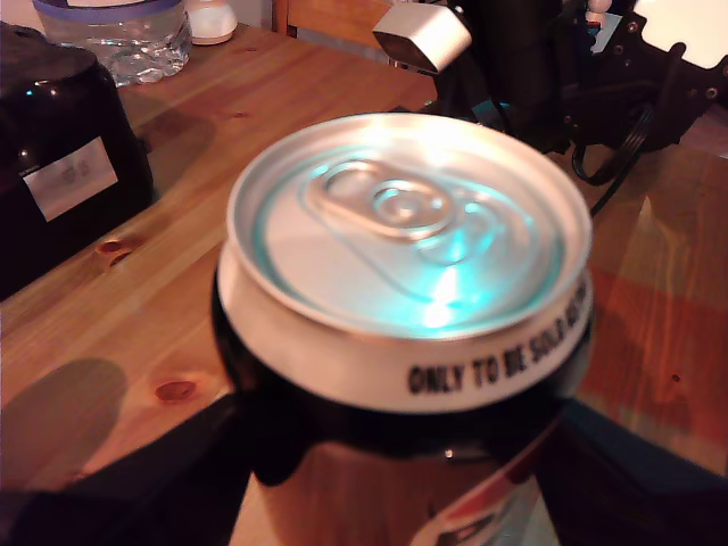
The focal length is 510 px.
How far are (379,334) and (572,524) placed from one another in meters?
0.071

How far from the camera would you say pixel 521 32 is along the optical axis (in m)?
0.273

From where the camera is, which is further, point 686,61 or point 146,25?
point 146,25

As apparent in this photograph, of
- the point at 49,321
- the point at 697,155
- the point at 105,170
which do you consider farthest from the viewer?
the point at 697,155

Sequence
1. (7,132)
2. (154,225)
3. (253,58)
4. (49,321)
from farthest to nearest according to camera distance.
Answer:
(253,58), (154,225), (49,321), (7,132)

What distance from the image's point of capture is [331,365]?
2.47 inches

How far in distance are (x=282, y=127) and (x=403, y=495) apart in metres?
0.503

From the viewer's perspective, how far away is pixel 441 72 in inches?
11.24

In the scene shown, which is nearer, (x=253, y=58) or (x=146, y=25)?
(x=146, y=25)

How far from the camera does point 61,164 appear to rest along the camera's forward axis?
1.158ft

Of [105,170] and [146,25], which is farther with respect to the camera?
[146,25]

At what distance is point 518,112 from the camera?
0.300m

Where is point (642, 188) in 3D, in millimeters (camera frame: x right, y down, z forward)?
(250, -84, 478)

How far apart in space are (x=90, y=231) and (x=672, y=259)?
45.3 centimetres

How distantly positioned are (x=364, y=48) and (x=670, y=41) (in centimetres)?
56.4

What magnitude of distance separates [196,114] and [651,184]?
0.457 m

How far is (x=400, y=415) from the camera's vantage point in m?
0.063

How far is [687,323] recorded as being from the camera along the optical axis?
1.200ft

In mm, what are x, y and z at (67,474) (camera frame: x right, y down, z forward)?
(-162, 104, 275)

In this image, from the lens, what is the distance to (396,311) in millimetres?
62

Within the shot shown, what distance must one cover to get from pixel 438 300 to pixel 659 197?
484 millimetres

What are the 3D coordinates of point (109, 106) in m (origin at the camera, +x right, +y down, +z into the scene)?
(-0.187, -0.123, 0.369)

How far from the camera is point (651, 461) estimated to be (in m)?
0.086
